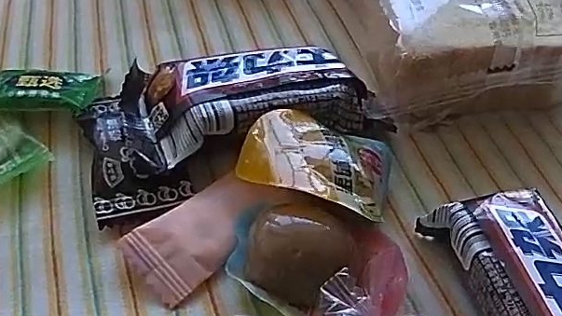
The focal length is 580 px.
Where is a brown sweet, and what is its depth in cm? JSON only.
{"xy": [290, 254], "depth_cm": 13.2}
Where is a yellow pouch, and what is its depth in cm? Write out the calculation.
Position in the image: (313, 160)
Edges: (246, 138), (385, 183)
Apparent size = sqrt((385 - 246)^2 + (183 - 138)^2) = 146 px
Actual size ≈ 3.9 cm
Depth = focal length * actual size / apparent size = 580 * 3.9 / 146 = 15.5 cm
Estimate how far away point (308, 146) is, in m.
0.149
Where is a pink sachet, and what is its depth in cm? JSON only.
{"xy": [178, 249], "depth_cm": 13.7}
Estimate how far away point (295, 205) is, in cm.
14.0
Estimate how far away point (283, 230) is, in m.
0.135
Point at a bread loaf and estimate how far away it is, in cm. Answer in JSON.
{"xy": [462, 16], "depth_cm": 16.8}
